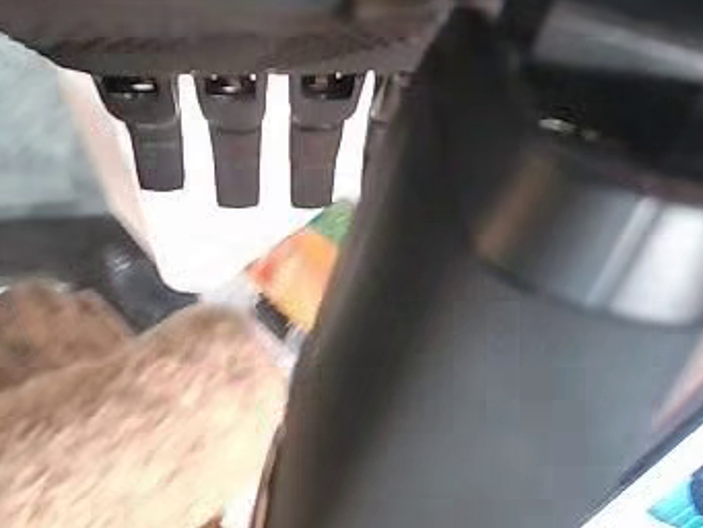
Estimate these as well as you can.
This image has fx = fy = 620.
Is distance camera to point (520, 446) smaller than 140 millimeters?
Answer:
Yes
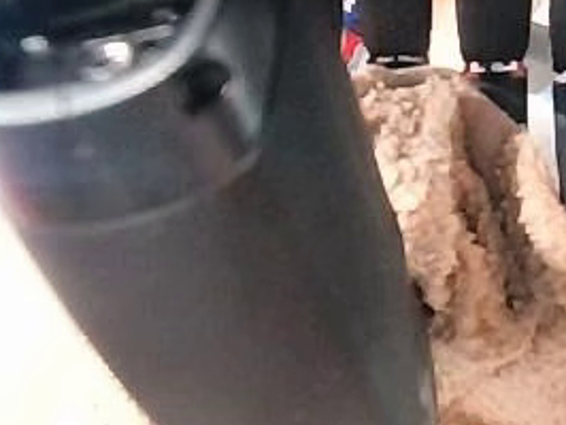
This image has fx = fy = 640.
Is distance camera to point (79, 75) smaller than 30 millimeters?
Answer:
No
